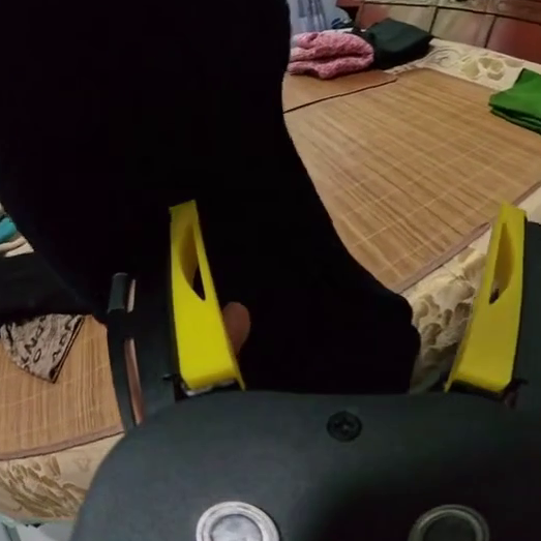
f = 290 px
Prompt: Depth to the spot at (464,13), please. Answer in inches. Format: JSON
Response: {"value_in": 34}

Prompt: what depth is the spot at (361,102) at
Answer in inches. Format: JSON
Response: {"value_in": 38}

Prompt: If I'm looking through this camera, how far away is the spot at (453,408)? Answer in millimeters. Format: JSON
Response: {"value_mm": 50}

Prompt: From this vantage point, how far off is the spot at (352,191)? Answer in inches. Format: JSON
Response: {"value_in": 26}

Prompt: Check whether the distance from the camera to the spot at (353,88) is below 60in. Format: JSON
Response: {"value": true}

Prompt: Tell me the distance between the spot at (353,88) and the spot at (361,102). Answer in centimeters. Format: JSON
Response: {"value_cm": 18}

